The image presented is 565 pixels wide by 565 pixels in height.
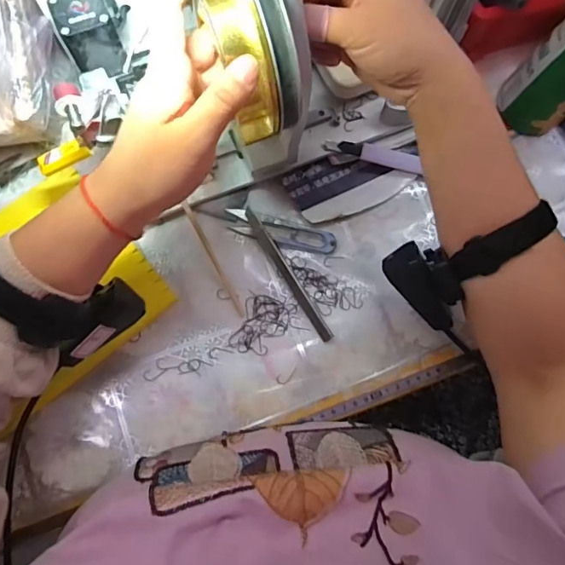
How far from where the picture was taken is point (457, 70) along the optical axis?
306mm

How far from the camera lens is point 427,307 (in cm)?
37.0

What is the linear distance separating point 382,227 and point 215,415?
223 millimetres

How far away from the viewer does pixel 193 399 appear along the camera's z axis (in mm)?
403

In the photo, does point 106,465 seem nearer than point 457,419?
Yes

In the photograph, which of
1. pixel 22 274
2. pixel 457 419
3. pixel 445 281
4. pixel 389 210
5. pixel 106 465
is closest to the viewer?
pixel 22 274

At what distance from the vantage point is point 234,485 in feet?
0.935

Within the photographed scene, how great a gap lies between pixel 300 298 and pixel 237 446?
13.7 cm

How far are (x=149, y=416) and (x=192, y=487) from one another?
0.127 m

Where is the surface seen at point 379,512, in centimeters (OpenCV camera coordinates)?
(5.8, 13.8, 29.1)

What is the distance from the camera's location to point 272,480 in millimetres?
288

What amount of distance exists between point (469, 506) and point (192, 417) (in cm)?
22.1

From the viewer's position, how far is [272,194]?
1.471 feet

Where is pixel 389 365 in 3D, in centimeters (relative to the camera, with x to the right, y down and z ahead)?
(9.2, 7.2, 41.7)

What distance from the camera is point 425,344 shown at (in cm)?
42.2

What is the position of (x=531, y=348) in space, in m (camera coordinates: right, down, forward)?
(0.164, 0.044, 0.316)

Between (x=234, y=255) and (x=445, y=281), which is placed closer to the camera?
(x=445, y=281)

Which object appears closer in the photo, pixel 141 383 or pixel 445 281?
pixel 445 281

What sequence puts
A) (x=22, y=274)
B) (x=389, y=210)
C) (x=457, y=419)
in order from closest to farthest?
1. (x=22, y=274)
2. (x=389, y=210)
3. (x=457, y=419)

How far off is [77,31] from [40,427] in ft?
1.035

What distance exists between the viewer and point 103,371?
407 millimetres

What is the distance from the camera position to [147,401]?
0.402 m

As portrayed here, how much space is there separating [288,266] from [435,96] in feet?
0.607
